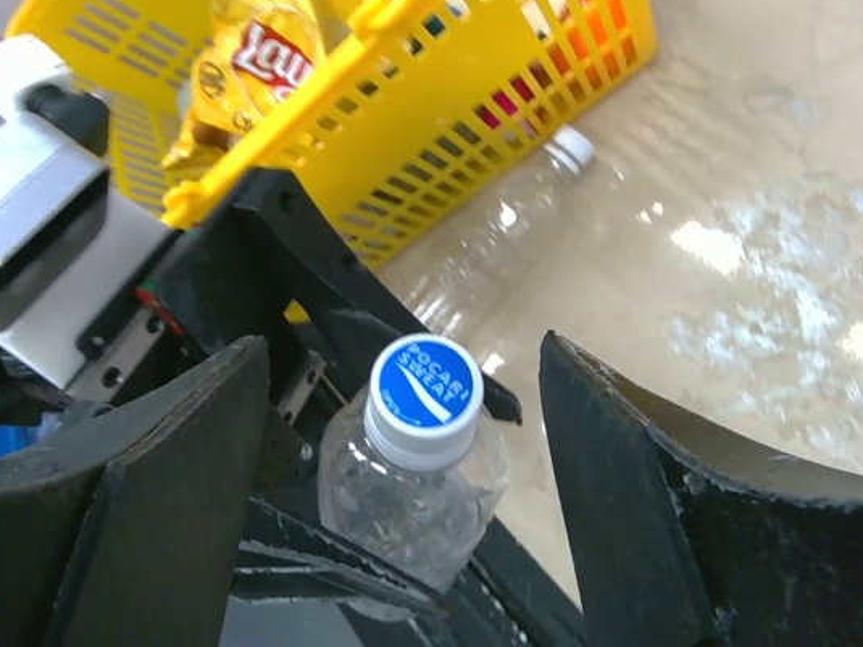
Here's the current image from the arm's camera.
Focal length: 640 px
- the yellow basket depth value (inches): 15.0
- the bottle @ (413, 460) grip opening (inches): 2.3
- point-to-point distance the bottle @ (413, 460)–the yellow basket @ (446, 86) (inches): 10.5
